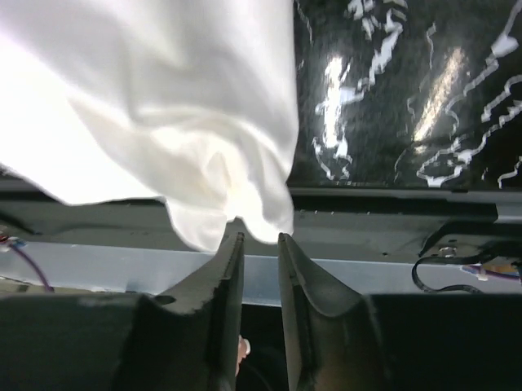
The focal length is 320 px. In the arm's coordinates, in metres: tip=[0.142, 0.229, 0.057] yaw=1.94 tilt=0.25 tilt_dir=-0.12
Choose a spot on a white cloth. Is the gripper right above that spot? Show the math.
White cloth: pixel (161, 99)
Where the gripper would land: (267, 186)
Offset right in the image ≈ -0.042 m
Offset up in the image ≈ 0.049 m
Image right, in the arm's axes = (cos(yaw), sin(yaw)) = (cos(1.94), sin(1.94)) = (-0.361, 0.933)
Image up, in the arm's axes = (-sin(yaw), cos(yaw)) = (-0.933, -0.361)
Move = offset right × image right + offset up × image up = -0.042 × (-0.361, 0.933) + 0.049 × (-0.933, -0.361) = (-0.031, -0.057) m
New position = tip + move = (0.142, 0.229) + (-0.031, -0.057) = (0.111, 0.172) m
Distance to move = √((-0.031)² + (-0.057)²) = 0.065 m
Lined up (within 0.02 m)? 0.065 ≥ 0.02, so no
